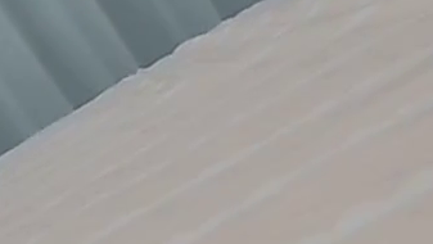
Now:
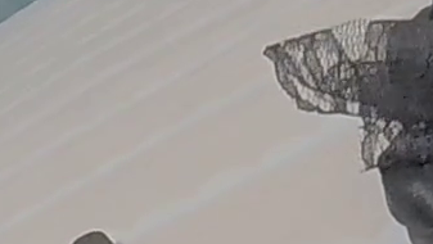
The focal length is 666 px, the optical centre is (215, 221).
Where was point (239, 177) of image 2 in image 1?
out of view
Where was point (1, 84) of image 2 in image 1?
[13, 218]
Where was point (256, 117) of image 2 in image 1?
out of view
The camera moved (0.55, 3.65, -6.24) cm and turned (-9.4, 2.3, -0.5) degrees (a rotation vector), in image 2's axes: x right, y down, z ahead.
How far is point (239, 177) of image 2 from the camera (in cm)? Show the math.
In image 1: out of view, so can't triangulate
Depth by eye ≈ 27.1 cm
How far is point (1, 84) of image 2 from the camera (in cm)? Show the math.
In image 1: (13, 218)
Lens distortion: too large to triangulate
Depth by eye ≈ 66.7 cm
